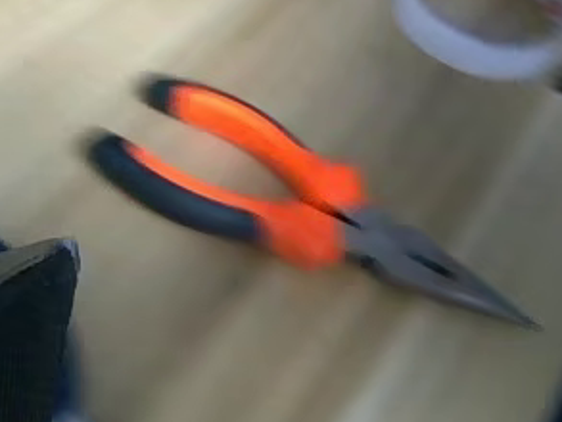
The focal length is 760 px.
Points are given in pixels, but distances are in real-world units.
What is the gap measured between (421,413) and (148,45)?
7.15 inches

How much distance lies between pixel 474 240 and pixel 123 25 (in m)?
0.169

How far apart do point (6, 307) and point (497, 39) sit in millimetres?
311

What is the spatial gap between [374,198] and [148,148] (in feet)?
0.287

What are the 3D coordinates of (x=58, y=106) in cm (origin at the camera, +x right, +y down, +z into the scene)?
(-8.6, -4.0, 28.9)

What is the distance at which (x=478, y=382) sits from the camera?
0.826 feet

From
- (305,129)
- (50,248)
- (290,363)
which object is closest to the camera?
(50,248)

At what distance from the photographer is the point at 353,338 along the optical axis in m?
0.254

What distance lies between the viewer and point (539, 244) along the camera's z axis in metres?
0.288

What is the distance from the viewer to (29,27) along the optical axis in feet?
1.015

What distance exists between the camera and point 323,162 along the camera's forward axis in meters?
0.269

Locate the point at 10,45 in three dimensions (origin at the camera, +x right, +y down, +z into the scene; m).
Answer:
(-0.110, -0.068, 0.302)

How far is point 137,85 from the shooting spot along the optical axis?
30.0cm

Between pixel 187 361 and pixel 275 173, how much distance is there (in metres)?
0.080

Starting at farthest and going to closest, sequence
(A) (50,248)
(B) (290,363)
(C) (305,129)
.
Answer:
(C) (305,129)
(B) (290,363)
(A) (50,248)

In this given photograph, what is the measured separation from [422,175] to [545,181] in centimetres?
5.3

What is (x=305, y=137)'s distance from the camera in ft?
0.977

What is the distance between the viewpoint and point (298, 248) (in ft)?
0.823

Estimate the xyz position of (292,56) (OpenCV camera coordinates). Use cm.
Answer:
(0.5, -6.6, 32.3)

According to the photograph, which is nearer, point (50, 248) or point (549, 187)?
point (50, 248)

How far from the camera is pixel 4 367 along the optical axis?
79 mm

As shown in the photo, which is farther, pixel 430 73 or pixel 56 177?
pixel 430 73

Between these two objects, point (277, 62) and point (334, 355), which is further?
point (277, 62)
